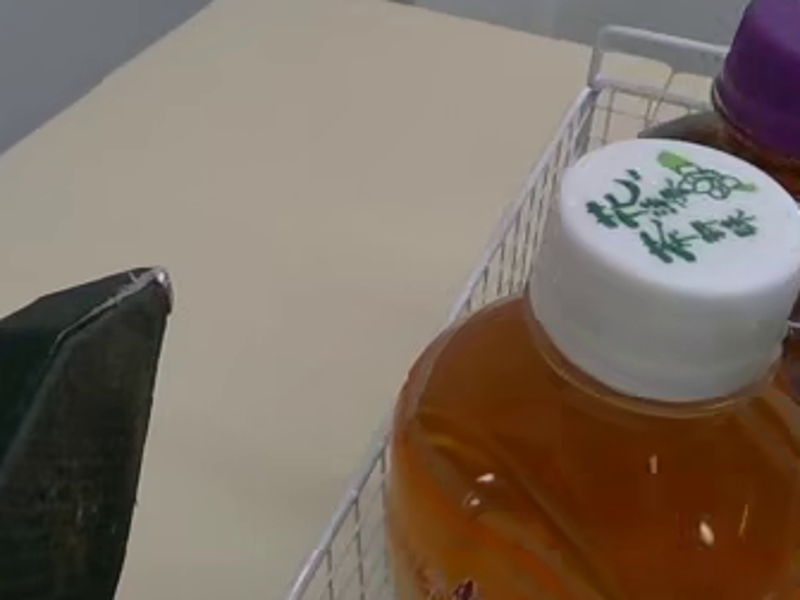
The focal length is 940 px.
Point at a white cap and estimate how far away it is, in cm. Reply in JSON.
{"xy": [672, 264], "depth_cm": 10.0}
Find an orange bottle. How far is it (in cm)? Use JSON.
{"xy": [612, 498], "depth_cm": 11.3}
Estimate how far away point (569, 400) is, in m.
0.12
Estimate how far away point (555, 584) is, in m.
0.11
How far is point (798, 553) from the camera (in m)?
0.12
